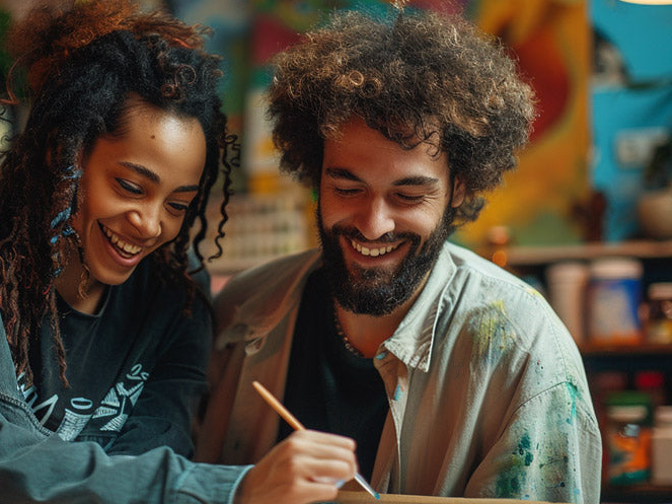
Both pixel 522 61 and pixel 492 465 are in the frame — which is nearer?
pixel 492 465

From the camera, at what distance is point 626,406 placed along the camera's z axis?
137 inches

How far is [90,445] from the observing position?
1180mm

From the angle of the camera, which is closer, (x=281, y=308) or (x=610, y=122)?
(x=281, y=308)

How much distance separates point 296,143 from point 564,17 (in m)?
2.13

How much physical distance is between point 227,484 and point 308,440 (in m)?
0.10

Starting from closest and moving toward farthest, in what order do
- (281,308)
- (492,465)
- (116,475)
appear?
(116,475) < (492,465) < (281,308)

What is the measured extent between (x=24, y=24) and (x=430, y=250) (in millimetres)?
785

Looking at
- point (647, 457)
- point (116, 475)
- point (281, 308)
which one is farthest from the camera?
point (647, 457)

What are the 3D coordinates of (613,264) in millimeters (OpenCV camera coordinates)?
(916, 40, 3489)

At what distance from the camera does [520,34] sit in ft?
12.7

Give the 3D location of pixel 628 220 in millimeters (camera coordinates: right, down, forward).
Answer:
(1034, -111, 3738)

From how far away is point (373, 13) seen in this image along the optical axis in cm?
216

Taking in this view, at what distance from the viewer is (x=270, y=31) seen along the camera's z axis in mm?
4149

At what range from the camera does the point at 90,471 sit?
114cm

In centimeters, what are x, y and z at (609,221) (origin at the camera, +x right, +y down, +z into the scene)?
(97, -11, 375)

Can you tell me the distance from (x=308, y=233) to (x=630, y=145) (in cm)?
121

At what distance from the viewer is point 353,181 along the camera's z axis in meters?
1.75

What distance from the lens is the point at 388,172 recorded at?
1.73 m

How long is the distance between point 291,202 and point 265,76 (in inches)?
22.1

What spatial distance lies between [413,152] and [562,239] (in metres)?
2.13

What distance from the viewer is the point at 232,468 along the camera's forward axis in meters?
1.17

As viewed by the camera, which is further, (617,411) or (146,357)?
(617,411)
